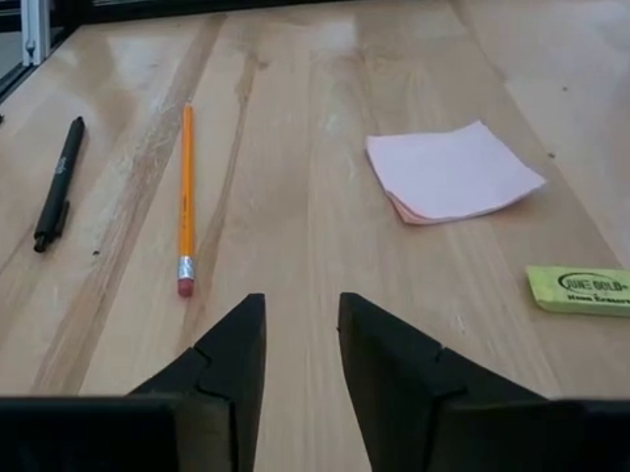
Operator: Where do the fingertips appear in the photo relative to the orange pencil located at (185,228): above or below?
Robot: below
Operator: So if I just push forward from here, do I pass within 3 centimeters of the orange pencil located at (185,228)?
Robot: no
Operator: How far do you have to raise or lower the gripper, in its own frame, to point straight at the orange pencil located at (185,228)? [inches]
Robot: down: 0.8 inches
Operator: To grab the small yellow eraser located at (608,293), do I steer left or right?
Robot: right
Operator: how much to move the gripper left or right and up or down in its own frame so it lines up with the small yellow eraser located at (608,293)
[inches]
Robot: right: 5.2 inches / down: 1.0 inches
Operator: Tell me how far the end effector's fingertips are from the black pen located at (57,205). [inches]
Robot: approx. 7.9 inches
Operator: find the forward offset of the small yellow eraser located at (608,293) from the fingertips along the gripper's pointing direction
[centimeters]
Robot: approx. 5.9 centimeters
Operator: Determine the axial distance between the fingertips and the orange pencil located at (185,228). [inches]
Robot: approx. 4.9 inches
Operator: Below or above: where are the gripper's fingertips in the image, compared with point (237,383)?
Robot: above
